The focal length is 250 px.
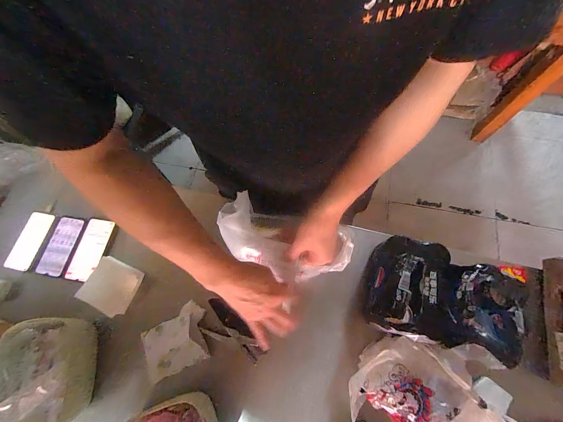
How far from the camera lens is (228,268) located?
41.6cm

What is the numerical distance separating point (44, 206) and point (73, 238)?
0.151m

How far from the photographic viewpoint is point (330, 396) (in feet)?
1.813

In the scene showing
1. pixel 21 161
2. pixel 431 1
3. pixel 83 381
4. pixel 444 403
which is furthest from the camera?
pixel 21 161

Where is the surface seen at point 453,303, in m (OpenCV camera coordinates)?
(0.316, 0.170, 0.466)

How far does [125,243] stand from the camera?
63.4 cm

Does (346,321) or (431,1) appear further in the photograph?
(346,321)

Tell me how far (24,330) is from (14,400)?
0.406 feet

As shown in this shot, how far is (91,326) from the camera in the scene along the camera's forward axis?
1.804 feet

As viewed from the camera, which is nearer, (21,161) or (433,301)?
(433,301)

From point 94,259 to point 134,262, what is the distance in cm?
10.0

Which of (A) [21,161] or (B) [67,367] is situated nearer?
(B) [67,367]

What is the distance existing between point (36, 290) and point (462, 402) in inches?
37.82

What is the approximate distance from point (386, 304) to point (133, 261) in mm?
591

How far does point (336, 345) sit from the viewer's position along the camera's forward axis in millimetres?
599

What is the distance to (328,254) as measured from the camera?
1.465 ft

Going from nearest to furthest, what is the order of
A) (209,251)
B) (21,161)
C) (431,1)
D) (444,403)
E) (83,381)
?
(431,1)
(209,251)
(444,403)
(83,381)
(21,161)

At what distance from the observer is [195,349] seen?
523 mm

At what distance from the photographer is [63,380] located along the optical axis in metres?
0.486

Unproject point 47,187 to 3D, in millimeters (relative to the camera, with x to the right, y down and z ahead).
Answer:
(-669, -69, 726)

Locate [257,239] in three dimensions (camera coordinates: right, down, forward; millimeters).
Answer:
(-47, 56, 496)

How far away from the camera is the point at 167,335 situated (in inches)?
21.49

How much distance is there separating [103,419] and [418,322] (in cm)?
67.0
